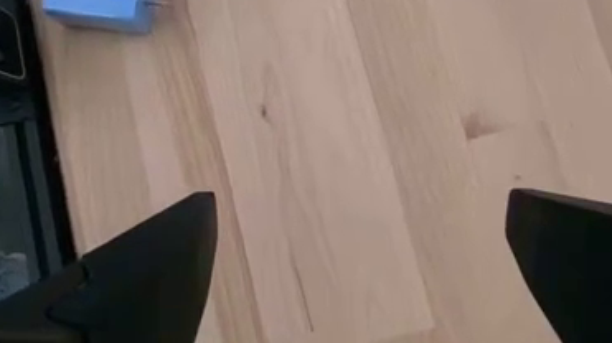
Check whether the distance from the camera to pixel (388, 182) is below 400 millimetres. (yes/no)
yes
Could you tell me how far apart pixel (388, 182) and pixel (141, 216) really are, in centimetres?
14.6
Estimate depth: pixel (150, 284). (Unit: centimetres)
7.8
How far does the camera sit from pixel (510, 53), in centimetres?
31.2
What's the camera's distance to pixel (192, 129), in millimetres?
320
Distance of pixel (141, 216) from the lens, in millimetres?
319
